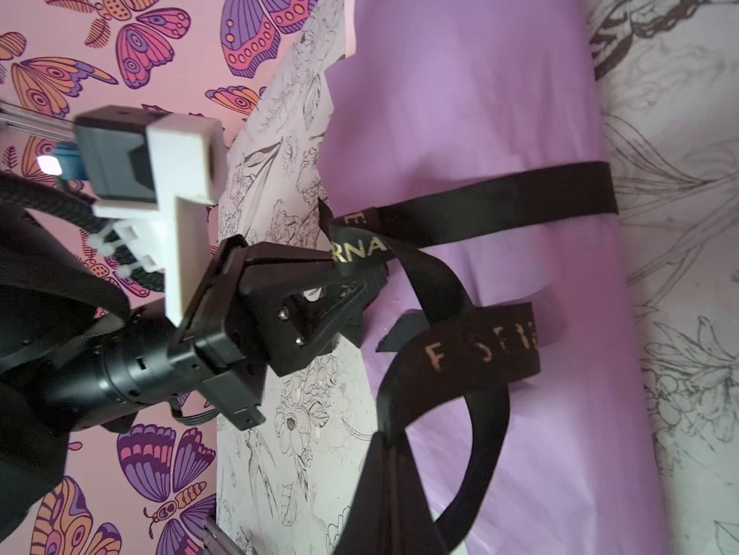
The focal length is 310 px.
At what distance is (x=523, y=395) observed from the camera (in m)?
0.15

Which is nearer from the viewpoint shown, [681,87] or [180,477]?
[681,87]

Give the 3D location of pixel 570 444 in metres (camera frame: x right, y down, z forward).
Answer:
(0.090, 0.070, 0.136)

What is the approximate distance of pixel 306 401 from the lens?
38.5cm

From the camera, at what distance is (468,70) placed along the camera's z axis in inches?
6.03

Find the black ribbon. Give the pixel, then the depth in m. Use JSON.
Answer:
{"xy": [503, 197], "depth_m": 0.146}

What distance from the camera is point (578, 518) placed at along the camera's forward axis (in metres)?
0.13

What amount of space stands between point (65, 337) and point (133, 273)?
0.148ft

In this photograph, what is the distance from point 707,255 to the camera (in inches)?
5.07

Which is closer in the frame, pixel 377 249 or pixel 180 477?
pixel 377 249

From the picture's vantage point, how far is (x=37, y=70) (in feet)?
1.78

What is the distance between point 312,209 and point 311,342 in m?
0.24

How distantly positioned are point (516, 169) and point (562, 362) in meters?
0.09

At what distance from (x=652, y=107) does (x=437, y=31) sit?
0.376 feet

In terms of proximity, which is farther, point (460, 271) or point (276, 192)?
point (276, 192)

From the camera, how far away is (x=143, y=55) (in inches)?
20.95

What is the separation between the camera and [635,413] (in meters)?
0.13

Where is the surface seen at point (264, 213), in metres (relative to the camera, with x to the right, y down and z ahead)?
(-0.173, -0.100, 0.528)
